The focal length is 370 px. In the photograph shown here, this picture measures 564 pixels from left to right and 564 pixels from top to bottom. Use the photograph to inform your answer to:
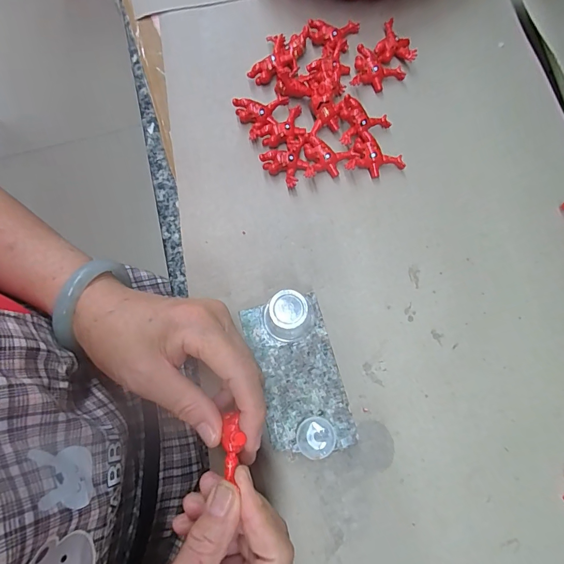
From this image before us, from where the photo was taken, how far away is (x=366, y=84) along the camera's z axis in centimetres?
34.5

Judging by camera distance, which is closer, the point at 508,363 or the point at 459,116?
the point at 508,363

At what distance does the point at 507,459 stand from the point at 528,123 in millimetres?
290

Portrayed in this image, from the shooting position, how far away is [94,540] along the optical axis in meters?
0.20

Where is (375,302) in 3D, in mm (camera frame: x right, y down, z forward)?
(75, 16, 299)

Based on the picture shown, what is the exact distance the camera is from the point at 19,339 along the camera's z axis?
199 millimetres

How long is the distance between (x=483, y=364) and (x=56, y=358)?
0.970ft

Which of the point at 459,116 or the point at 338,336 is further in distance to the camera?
the point at 459,116

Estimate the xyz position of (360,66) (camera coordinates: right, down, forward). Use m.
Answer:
(0.073, -0.200, 0.345)

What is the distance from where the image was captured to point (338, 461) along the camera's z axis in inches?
10.72

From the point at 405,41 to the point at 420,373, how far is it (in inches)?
11.98

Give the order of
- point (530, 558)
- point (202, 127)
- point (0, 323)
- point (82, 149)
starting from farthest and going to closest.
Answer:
1. point (82, 149)
2. point (202, 127)
3. point (530, 558)
4. point (0, 323)

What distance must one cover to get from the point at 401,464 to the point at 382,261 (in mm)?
153

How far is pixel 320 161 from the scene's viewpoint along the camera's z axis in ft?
1.04

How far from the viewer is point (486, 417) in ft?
0.91

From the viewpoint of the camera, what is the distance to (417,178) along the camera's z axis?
32.6 centimetres

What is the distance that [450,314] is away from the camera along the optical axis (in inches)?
11.57

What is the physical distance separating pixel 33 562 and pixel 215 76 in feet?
1.24

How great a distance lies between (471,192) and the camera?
0.32 metres

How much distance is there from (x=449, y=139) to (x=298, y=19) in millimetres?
196

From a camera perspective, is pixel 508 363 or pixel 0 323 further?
pixel 508 363

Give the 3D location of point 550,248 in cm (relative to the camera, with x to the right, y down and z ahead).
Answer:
(22.3, -2.8, 30.8)

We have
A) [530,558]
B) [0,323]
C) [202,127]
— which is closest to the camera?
[0,323]
